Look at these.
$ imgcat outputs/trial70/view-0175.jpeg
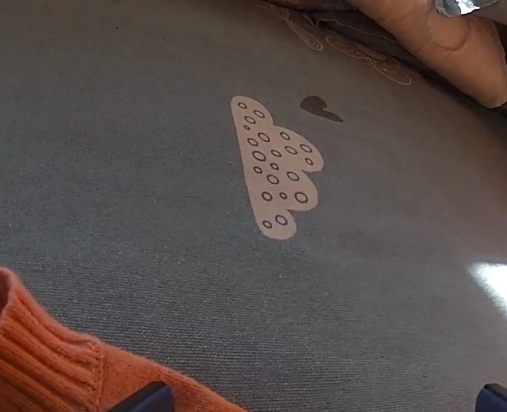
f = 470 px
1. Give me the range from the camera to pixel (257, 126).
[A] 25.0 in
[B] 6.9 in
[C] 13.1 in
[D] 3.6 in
C
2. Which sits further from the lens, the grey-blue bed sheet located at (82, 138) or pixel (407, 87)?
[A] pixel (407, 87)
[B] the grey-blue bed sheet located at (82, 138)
A
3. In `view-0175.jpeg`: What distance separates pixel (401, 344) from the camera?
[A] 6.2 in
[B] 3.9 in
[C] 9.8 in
C
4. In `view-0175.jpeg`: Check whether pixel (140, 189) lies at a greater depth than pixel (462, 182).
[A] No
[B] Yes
A
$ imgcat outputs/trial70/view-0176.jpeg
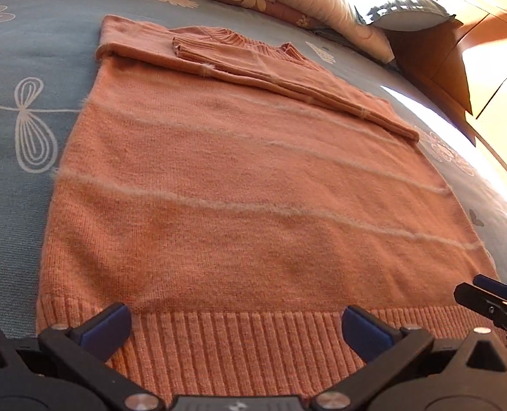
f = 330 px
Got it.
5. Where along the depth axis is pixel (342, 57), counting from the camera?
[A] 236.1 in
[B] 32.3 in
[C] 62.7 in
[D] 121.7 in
B
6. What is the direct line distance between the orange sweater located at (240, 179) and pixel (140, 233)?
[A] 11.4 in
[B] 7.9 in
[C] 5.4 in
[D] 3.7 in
D
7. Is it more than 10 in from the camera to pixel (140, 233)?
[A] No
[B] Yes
A
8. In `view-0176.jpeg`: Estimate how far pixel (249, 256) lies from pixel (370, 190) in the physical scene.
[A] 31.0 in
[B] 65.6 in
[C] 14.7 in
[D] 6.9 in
D
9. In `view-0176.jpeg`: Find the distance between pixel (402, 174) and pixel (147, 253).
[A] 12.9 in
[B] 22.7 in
A
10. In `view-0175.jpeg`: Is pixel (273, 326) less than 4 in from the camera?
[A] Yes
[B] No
B
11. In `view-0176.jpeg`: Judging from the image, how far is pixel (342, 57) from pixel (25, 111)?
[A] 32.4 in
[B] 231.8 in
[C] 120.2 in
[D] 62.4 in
A
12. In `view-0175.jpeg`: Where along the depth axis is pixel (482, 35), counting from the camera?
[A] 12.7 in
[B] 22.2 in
B
